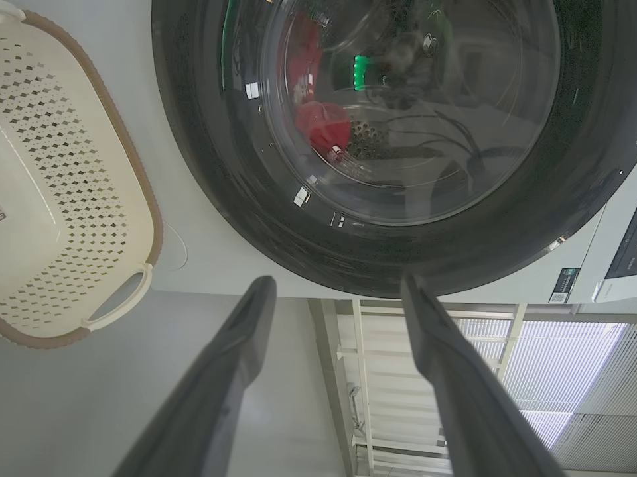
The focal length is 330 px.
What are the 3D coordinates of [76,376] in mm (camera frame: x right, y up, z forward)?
(-360, -206, 490)

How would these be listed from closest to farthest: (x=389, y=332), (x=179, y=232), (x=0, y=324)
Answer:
(x=0, y=324), (x=179, y=232), (x=389, y=332)

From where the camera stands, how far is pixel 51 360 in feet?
1.50

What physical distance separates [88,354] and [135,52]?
17.44 inches

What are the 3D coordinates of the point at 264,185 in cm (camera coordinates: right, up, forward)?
(-6.3, 6.1, 37.7)

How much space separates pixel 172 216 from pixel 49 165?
16.2 cm

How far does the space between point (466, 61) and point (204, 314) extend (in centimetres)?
74.3

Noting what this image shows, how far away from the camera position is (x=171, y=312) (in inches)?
27.07

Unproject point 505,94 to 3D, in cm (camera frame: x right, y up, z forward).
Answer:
(19.6, 15.2, 32.3)

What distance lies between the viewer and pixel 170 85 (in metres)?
0.33

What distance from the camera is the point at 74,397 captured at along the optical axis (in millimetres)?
484

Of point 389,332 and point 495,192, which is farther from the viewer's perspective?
point 389,332

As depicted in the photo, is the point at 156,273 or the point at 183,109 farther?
the point at 156,273

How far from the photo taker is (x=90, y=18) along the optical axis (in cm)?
35.1

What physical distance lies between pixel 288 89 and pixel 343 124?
8.3 centimetres

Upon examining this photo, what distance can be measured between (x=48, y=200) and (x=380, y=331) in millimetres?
1589

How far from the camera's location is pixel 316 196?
0.40 meters

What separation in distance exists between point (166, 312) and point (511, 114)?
681 millimetres

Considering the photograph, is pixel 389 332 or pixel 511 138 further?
pixel 389 332

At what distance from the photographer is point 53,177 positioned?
0.43 metres

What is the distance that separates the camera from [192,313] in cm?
75.6

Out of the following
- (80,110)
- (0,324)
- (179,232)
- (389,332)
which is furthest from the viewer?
(389,332)

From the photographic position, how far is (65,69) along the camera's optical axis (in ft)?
1.15
